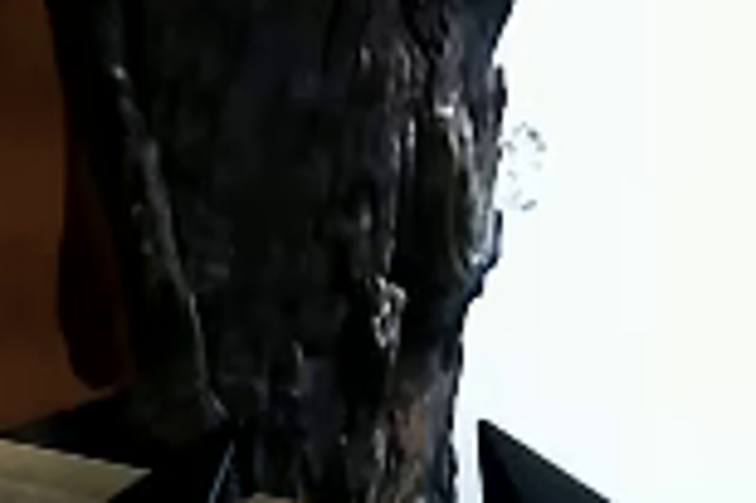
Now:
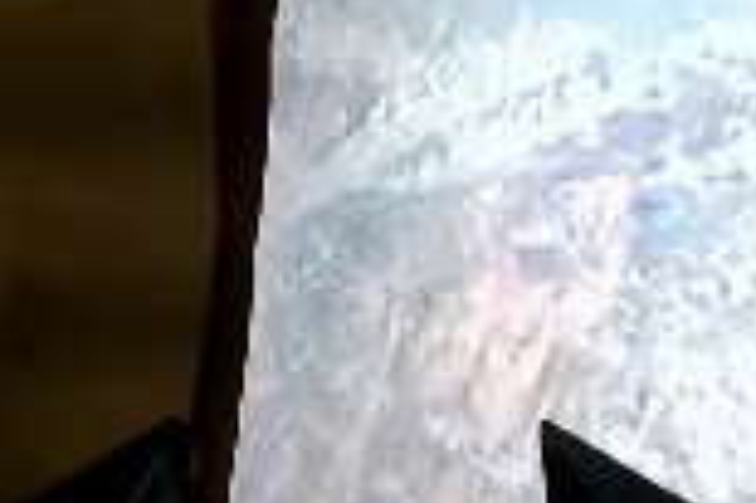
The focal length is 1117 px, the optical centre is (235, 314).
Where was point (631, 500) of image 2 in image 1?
on the gripper
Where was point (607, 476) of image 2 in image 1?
on the gripper
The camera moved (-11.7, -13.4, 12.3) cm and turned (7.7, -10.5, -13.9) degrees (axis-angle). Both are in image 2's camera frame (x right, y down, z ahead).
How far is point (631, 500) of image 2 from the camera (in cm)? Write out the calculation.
Same point in image 1: it moves with the camera, so can't triangulate
Estimated depth: about 13.4 cm
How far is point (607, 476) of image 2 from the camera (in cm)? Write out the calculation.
Same point in image 1: it moves with the camera, so can't triangulate
Estimated depth: about 14.2 cm
